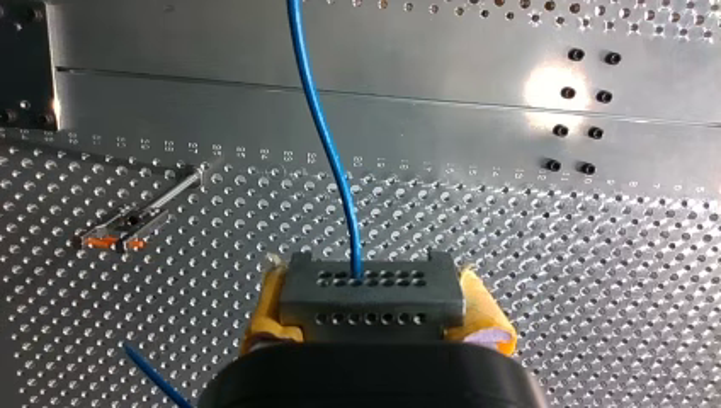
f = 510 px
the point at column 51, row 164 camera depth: 43.8 cm.
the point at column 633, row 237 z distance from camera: 46.3 cm.
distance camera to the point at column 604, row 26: 40.6 cm.
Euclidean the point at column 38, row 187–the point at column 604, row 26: 48.8 cm.
